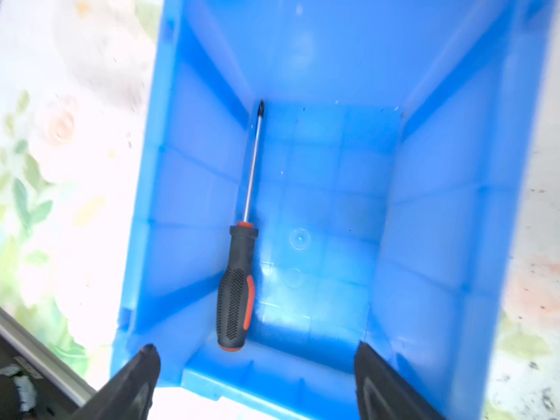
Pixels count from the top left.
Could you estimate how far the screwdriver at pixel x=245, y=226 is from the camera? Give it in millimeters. The depth is 193mm.
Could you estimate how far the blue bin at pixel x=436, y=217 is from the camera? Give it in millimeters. The depth is 121mm.
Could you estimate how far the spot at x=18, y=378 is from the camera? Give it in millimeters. The depth is 222mm.
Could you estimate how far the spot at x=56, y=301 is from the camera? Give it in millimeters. The depth is 247mm.
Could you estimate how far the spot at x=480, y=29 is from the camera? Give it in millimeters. The depth is 107mm.
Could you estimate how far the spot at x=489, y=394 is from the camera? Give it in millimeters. The depth is 180mm.
